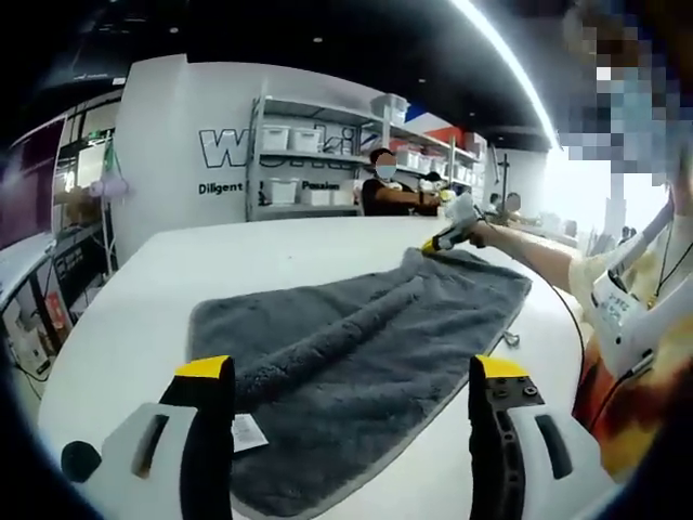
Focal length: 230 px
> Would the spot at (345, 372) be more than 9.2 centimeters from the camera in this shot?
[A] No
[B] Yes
[B] Yes
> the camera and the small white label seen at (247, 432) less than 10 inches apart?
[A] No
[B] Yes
[B] Yes
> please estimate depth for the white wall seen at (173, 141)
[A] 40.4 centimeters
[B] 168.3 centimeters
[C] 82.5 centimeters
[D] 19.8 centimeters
[B] 168.3 centimeters
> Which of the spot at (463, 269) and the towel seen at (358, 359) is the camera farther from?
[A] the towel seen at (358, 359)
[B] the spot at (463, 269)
[B] the spot at (463, 269)
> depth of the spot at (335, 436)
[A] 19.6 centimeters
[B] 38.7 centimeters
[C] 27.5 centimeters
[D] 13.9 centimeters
[D] 13.9 centimeters
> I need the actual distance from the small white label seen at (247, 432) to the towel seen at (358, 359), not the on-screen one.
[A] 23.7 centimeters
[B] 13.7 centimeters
[B] 13.7 centimeters
